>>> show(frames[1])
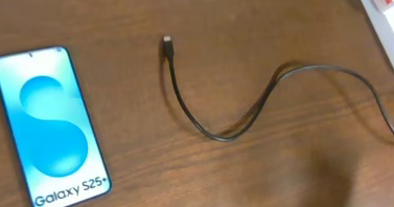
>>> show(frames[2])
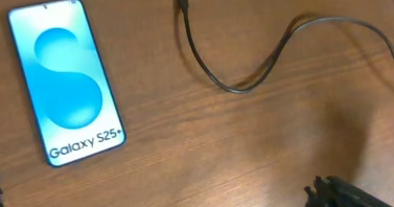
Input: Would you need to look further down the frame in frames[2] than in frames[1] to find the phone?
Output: No
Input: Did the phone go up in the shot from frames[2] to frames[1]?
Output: No
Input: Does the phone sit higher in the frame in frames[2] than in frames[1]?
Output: Yes
